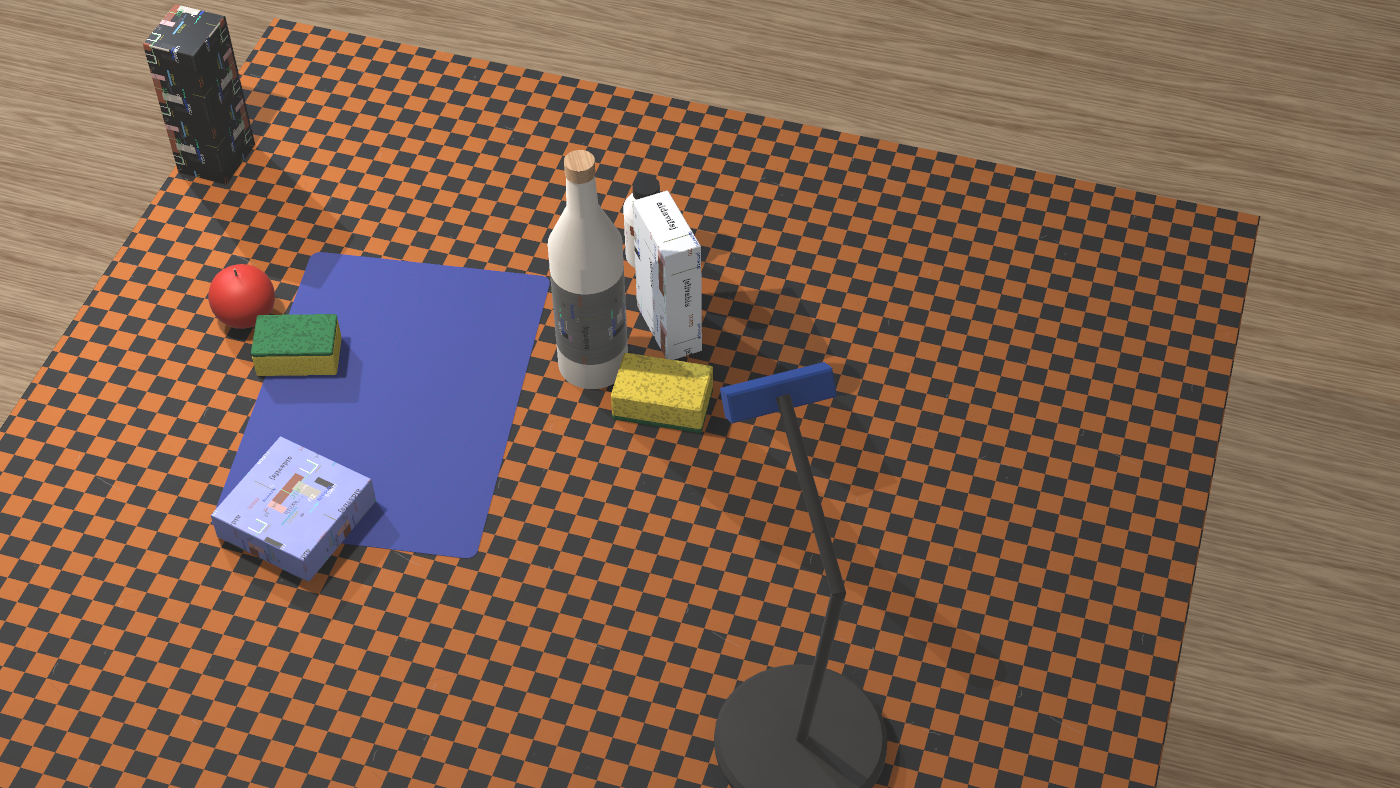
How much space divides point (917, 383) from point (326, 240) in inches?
27.37

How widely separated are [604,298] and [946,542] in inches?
16.80

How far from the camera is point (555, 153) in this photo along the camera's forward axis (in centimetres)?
245.2

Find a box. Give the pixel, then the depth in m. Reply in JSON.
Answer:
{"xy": [294, 508], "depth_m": 2.069}

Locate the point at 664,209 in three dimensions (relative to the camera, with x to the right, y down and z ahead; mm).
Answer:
(-37, -193, 2159)

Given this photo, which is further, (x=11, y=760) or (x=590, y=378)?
(x=590, y=378)

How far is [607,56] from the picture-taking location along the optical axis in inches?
147.75

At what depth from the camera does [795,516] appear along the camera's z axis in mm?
2107

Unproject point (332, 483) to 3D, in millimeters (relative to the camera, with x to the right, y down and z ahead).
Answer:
(-372, 90, 2089)

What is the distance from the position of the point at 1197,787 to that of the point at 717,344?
1.027m

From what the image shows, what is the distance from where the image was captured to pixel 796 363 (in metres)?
2.239

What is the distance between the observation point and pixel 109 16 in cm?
383.3

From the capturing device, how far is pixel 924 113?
11.977ft

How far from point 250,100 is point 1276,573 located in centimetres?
160.0

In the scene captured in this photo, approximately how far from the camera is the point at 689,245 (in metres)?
2.125

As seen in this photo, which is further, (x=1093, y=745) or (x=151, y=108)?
(x=151, y=108)

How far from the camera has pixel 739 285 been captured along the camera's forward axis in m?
2.313

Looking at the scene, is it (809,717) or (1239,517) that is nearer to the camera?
(809,717)
